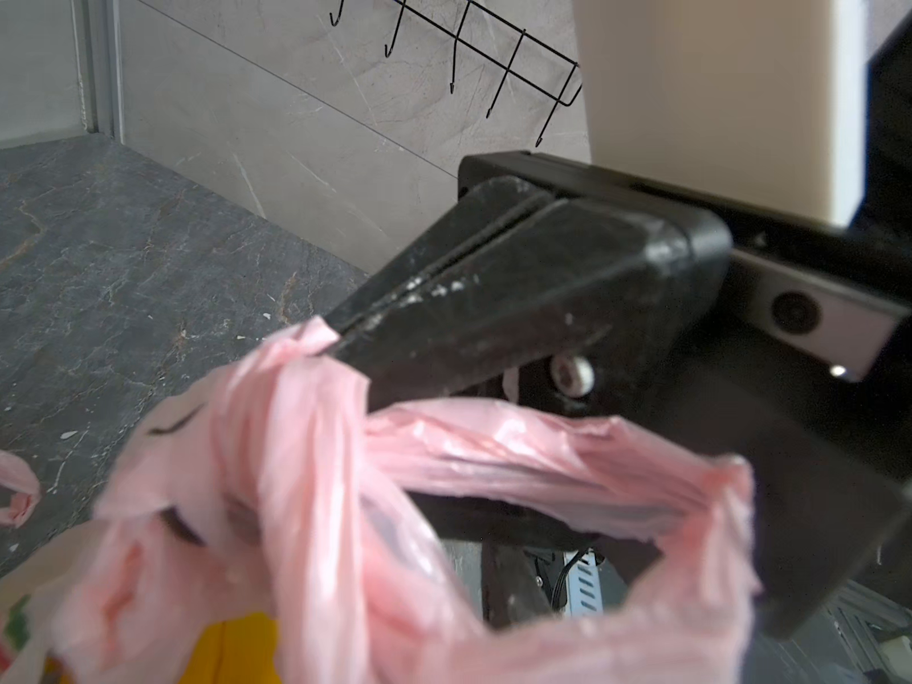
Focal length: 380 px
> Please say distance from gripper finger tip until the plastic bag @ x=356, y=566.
0.059 m
